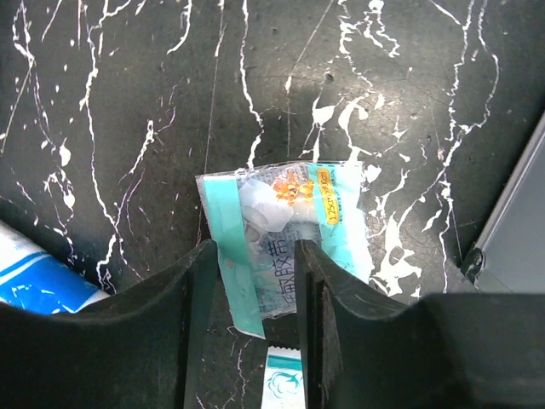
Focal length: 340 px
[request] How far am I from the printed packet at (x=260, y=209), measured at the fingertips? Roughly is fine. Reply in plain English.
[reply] The printed packet at (x=260, y=209) is located 0.02 meters from the end effector's fingertips.
